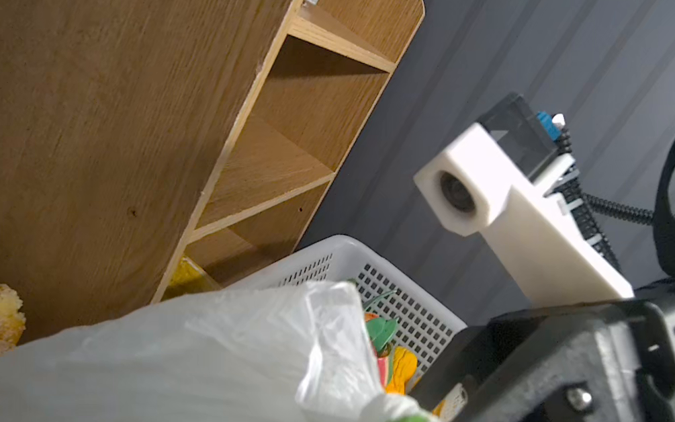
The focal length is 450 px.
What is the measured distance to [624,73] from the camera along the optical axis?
1.686ft

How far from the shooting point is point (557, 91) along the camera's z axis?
545 mm

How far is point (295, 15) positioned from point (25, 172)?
0.699ft

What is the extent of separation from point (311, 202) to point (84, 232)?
31.4 centimetres

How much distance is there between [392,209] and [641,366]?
1.739ft

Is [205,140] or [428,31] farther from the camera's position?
[428,31]

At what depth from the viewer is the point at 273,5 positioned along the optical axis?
0.899ft

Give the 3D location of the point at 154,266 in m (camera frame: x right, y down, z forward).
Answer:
(-0.120, 0.036, 0.335)

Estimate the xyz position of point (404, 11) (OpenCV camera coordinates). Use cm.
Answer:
(8.4, -22.1, 54.5)

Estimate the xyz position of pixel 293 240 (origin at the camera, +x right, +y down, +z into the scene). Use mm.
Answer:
(-54, 40, 649)

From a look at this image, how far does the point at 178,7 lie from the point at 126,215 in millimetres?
130

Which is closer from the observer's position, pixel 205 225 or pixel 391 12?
pixel 205 225

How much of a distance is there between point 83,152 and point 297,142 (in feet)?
1.02

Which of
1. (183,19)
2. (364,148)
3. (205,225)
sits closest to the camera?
(183,19)

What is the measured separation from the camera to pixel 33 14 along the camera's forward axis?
12.81 inches

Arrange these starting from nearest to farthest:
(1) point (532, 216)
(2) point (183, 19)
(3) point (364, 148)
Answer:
(1) point (532, 216) < (2) point (183, 19) < (3) point (364, 148)

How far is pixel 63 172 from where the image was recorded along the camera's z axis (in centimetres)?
34.2

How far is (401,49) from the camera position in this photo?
1.820 feet

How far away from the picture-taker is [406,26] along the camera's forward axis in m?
0.55

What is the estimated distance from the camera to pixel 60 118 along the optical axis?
335mm

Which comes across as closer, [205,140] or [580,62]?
[205,140]

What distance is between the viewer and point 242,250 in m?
0.65

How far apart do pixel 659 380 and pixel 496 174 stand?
8.2cm
